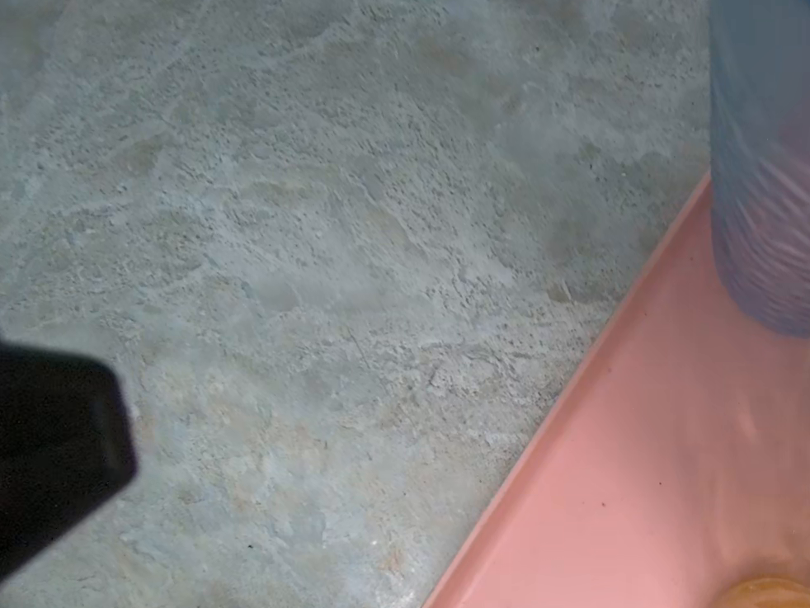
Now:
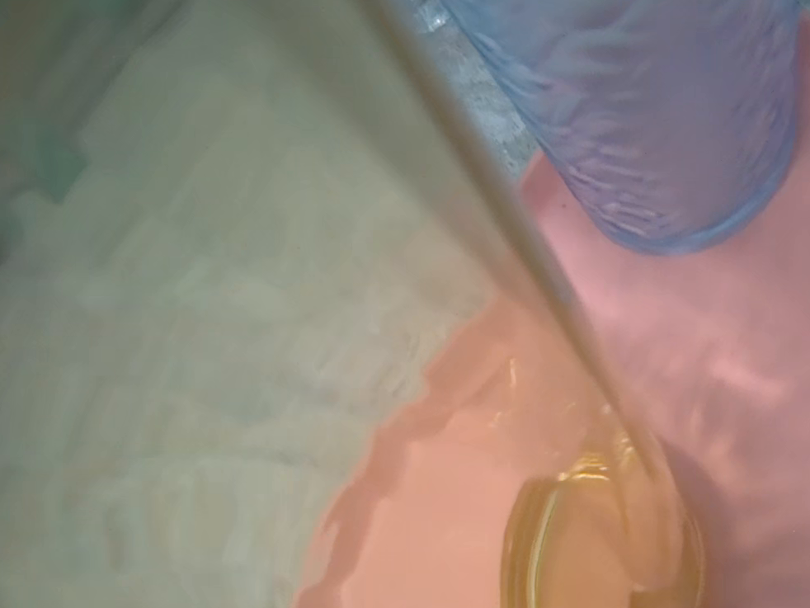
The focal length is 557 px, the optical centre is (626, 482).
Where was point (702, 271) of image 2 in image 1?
out of view
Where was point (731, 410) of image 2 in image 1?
out of view
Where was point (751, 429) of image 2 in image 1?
out of view
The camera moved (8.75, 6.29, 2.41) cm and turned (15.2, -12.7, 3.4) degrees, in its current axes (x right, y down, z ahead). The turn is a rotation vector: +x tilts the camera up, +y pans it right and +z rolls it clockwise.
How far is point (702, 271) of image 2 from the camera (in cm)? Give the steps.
In image 1: out of view, so can't triangulate
Estimated depth ≈ 16.2 cm
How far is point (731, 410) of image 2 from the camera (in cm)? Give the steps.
In image 1: out of view, so can't triangulate
Estimated depth ≈ 15.0 cm
